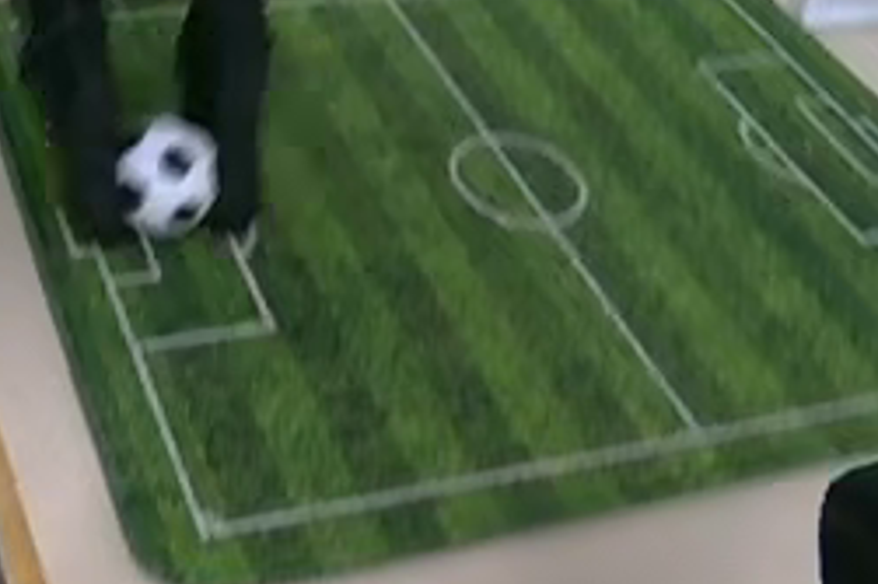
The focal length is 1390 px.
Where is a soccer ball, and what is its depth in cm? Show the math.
Position in the image: (166, 173)
Edges: (162, 117), (172, 235)
Apparent size = √((172 - 162)² + (235 - 117)²) = 118 px
Actual size ≈ 2.4 cm
Depth = focal length · actual size / apparent size = 1390 · 2.4 / 118 = 28.3 cm
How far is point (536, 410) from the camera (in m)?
0.271
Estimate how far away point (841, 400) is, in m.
0.283
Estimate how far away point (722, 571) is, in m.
0.248
